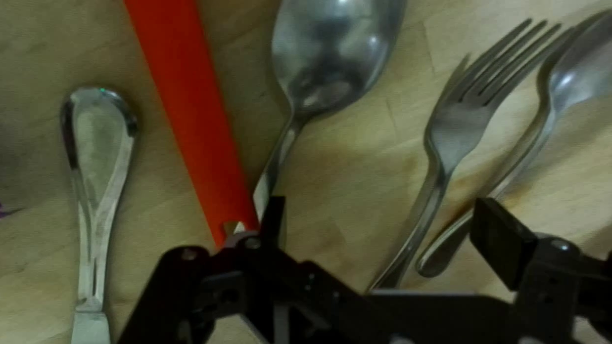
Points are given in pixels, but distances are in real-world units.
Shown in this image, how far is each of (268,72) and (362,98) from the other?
0.039 meters

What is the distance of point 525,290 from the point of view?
8.7cm

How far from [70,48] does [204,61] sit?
0.045 meters

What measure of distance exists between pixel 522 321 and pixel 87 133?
0.142m

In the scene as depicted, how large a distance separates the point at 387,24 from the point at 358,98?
2.7 cm

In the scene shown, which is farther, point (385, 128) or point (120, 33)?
point (385, 128)

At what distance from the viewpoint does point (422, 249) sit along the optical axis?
20.1cm

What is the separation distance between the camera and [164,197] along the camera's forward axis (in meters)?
0.157

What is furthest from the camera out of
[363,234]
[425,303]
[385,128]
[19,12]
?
[363,234]

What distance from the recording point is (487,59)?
142 mm

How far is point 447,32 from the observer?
134mm

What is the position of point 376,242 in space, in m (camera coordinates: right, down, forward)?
(0.038, 0.037, 0.192)

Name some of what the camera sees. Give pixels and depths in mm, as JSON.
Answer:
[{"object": "red spatula", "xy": [189, 111], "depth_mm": 120}, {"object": "silver fork", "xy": [458, 125], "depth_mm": 155}, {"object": "knife", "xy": [97, 155], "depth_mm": 136}, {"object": "larger spoon", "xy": [337, 51], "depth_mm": 117}]

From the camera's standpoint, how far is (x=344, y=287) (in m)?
0.089

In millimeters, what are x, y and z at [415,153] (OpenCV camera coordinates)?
(50, -8, 163)

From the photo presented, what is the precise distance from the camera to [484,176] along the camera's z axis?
177 millimetres

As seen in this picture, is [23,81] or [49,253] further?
[49,253]

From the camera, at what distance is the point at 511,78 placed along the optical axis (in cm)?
14.7
